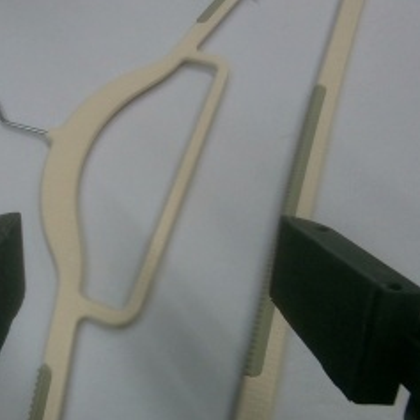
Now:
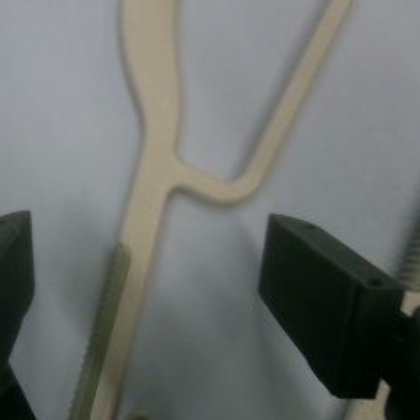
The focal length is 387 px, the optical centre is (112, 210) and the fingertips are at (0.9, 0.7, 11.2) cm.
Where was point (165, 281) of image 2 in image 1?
[79, 391]
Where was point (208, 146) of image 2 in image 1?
[103, 284]
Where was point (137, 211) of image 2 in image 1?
[55, 339]
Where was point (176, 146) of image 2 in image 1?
[81, 288]
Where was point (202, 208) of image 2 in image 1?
[103, 330]
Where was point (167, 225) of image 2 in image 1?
[78, 347]
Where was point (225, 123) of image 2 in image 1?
[115, 266]
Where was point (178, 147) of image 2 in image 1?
[82, 288]
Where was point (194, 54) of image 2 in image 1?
[91, 220]
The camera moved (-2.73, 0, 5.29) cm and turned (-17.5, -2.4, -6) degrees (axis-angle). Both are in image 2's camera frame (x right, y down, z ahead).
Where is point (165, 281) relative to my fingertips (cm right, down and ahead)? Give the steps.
In image 1: (79, 391)
Lens distortion: small
With the camera's turn undone = (79, 391) rotated by (17.5, 2.4, 6) degrees = (86, 258)
Shift in x = 86 − 165 = -79 px
Pixels from centre = 86 − 112 = -26 px
Depth = (focal length × move right − pixels from centre × move ahead) / shift = (387 × (-2.73) − (-26) × 5.29) / (-79) = (-1056.51 − (-137.54)) / (-79) = -918.97 / (-79) = 11.6 cm
Right of the camera = (x − centre x) × depth / focal length = (165 − 112) × 11.6 / 387 = 1.6 cm
Down from the camera = (y − centre y) × depth / focal length = (281 − 210) × 11.6 / 387 = 2.1 cm
From the fingertips = (right, down, depth) − fingertips = (1.6, 2.1, 11.6) − (0.9, 0.7, 11.2) = (0.7, 1.4, 0.4) cm
Would the fingertips close on that exact spot? maybe
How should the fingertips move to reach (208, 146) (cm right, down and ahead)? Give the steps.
In image 1: (103, 284)
Lens distortion: small
With the camera's turn undone = (103, 284) rotated by (17.5, 2.4, 6) degrees = (118, 164)
Shift in x = 118 − 208 = -90 px
Pixels from centre = 118 − 112 = 6 px
Depth = (focal length × move right − pixels from centre × move ahead) / shift = (387 × (-2.73) − 6 × 5.29) / (-90) = (-1056.51 − 31.74) / (-90) = -1088.25 / (-90) = 12.1 cm
Right of the camera = (x − centre x) × depth / focal length = (208 − 112) × 12.1 / 387 = 3.0 cm
Down from the camera = (y − centre y) × depth / focal length = (146 − 210) × 12.1 / 387 = -2.0 cm
From the fingertips = (right, down, depth) − fingertips = (3.0, -2.0, 12.1) − (0.9, 0.7, 11.2) = (2.1, -2.7, 0.9) cm
Would the fingertips close on that exact spot? no
